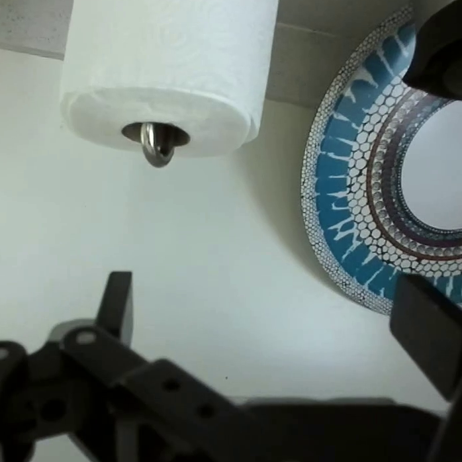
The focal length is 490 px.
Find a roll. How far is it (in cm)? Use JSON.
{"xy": [169, 47], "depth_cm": 24.9}
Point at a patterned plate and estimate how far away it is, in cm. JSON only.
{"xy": [390, 229], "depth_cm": 61.0}
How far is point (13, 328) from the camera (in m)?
0.579
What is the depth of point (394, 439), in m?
0.086
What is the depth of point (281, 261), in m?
0.626
